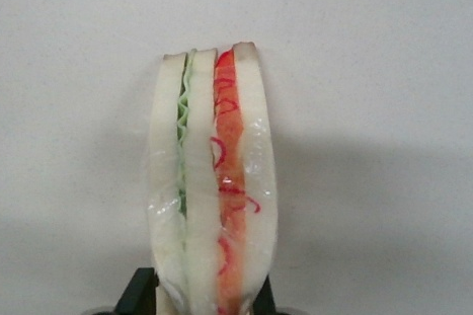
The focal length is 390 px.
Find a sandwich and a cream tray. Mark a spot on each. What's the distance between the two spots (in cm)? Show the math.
Sandwich: at (211, 208), depth ≈ 14.6 cm
Cream tray: at (412, 116), depth ≈ 20.5 cm
Gap in the image plane ≈ 11.0 cm
Depth gap = 20.5 - 14.6 = 5.9 cm
Straight-line distance = √(gap in the image plane² + depth gap²) = √(11.0² + 5.9²) = 12.5 cm
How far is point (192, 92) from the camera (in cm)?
17.9
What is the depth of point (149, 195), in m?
0.152
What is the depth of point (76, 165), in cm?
21.1
